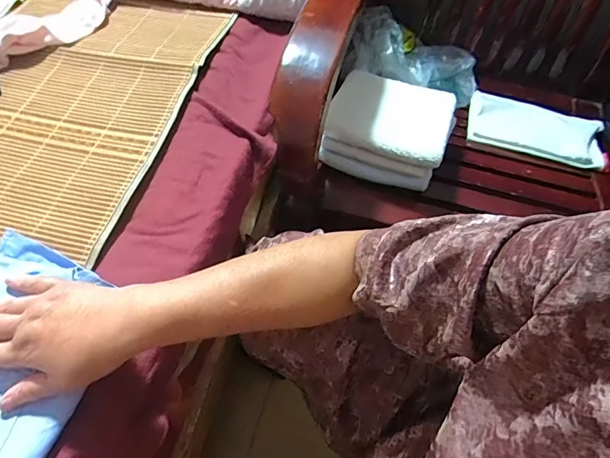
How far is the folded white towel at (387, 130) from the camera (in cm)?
73.5
